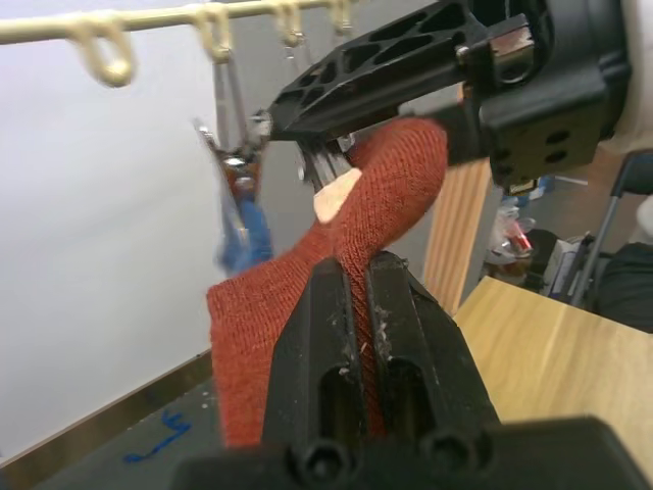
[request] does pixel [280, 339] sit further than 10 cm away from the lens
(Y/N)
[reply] N
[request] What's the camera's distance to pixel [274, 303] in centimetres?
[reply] about 10.9 cm
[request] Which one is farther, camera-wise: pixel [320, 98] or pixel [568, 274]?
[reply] pixel [568, 274]
